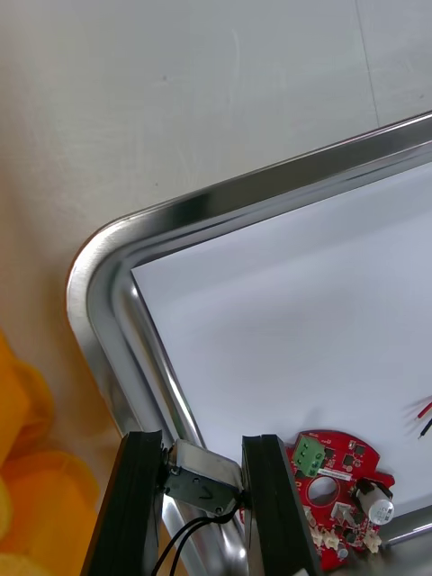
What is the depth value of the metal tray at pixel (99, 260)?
144mm

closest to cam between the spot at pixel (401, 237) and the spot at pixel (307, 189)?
the spot at pixel (307, 189)

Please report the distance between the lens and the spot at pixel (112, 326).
164mm

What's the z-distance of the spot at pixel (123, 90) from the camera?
156mm

